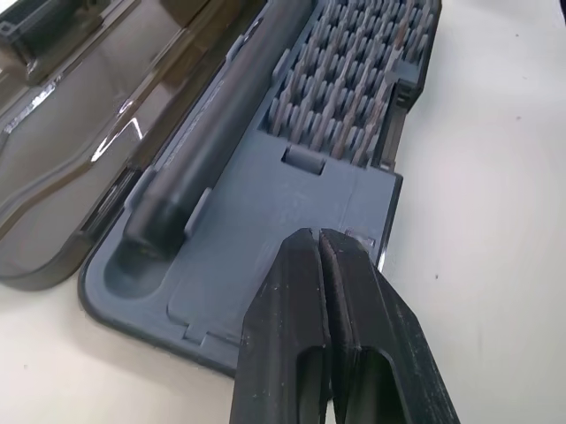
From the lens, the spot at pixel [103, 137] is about 13 centimetres away.
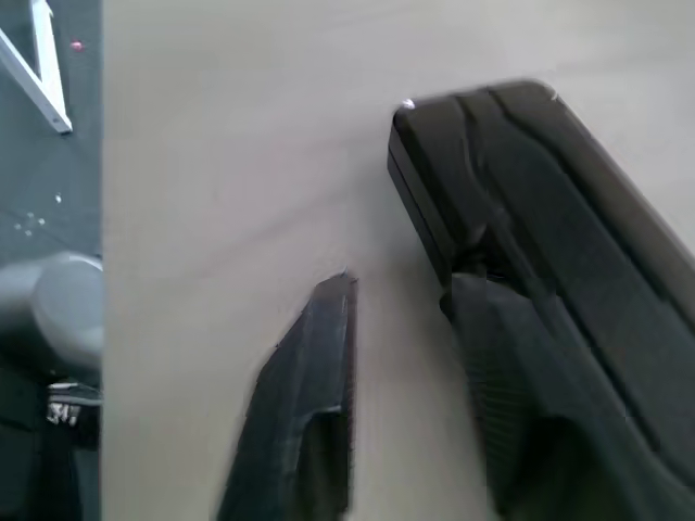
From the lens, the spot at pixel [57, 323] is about 33 centimetres away.
